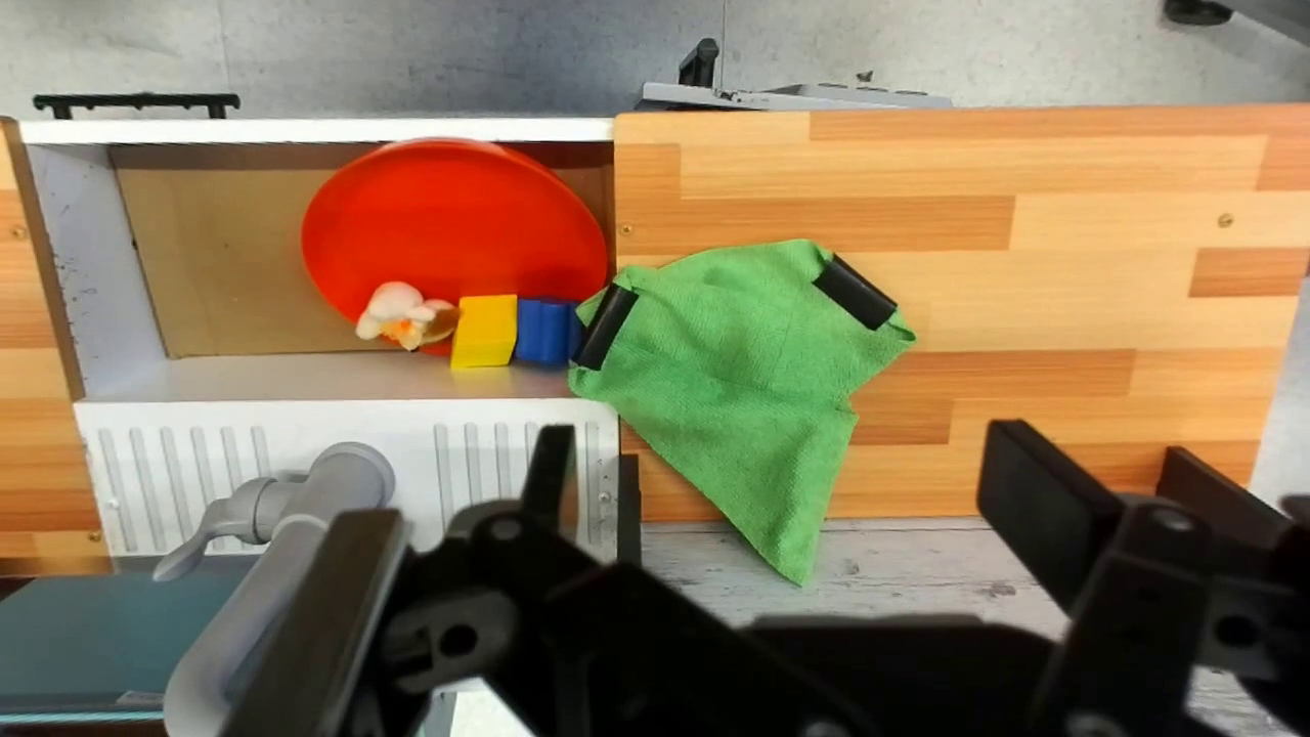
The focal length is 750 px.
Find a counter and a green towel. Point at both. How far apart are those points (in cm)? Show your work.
Counter: pixel (1075, 308), depth ≈ 47.9 cm
Green towel: pixel (748, 380), depth ≈ 45.6 cm
Difference across the image ≈ 21.6 cm
Depth difference = 47.9 − 45.6 = 2.3 cm
Distance = √(difference across the image² + depth difference²) = √(21.6² + 2.3²) = 21.7 cm
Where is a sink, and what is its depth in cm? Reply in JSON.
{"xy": [308, 130], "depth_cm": 47.7}
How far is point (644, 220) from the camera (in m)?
0.45
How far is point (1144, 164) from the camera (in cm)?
45.1
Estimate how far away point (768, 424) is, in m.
0.46
